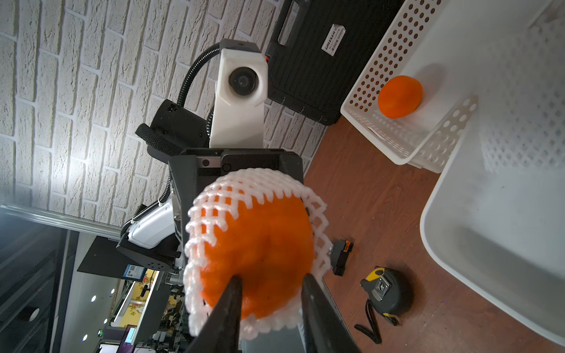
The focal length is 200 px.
> how far do the fingers have to go forward to get to the orange at pixel column 401, row 94
Report lengths in centimetres. Return JSON.
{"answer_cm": 33.3}
> State whether the orange at pixel column 401, row 94 appears left or right of the gripper. Return JSON.
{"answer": "right"}
> How much should the hand move up or down, in its own frame, to line up with the orange at pixel column 401, row 94, in centimetres? Return JSON. Positive means down.
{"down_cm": -4.5}
